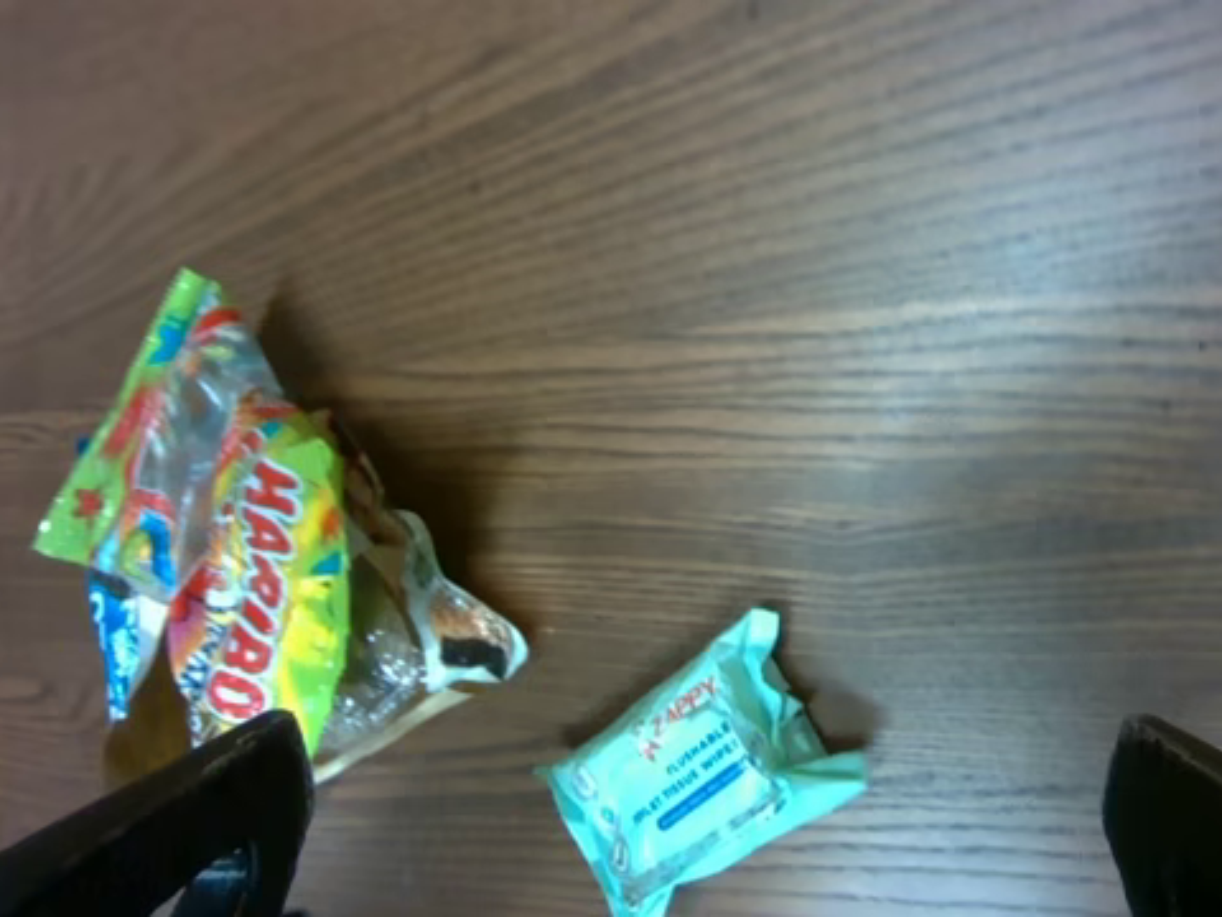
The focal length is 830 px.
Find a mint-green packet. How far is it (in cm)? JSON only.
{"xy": [706, 775], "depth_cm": 28.1}
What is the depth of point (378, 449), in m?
0.37
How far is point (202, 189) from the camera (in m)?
0.40
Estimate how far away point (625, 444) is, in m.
0.32
